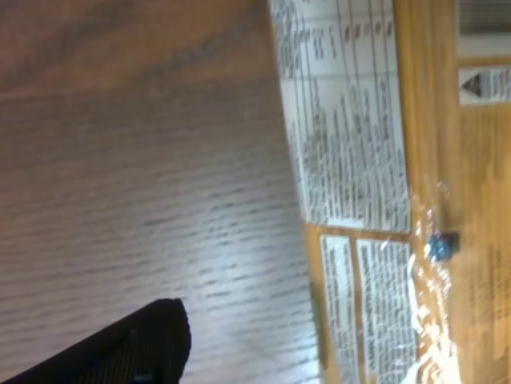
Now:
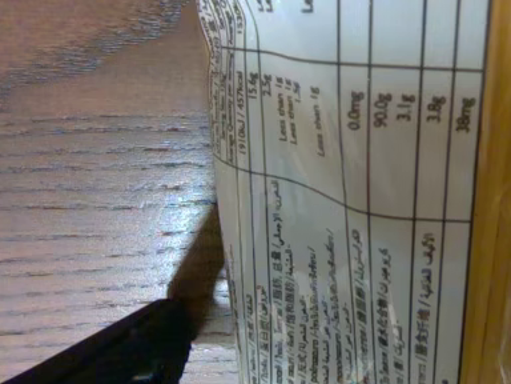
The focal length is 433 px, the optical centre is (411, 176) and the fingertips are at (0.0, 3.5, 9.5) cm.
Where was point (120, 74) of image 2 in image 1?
[221, 56]
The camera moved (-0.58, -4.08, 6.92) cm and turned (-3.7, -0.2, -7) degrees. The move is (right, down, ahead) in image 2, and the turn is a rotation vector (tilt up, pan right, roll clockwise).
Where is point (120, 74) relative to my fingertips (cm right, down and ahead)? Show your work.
In image 1: (221, 56)
Lens distortion: small
With the camera's turn undone = (221, 56) rotated by (3.7, 0.2, 7) degrees = (237, 3)
Shift in x = 237 - 120 = 117 px
Pixels from centre = 237 - 411 = -174 px
Depth = (focal length * move right - pixels from centre * move ahead) / shift = (433 * (-0.58) - (-174) * 6.92) / 117 = (-251.14 - (-1204.08)) / 117 = 952.94 / 117 = 8.1 cm
Right of the camera = (x - centre x) * depth / focal length = (120 - 411) * 8.1 / 433 = -5.4 cm
Down from the camera = (y - centre y) * depth / focal length = (74 - 176) * 8.1 / 433 = -1.9 cm
Offset = (right, down, depth) - fingertips = (-5.4, -1.9, 8.1) - (0.0, 3.5, 9.5) = (-5.4, -5.4, -1.4) cm
Between the fingers? no
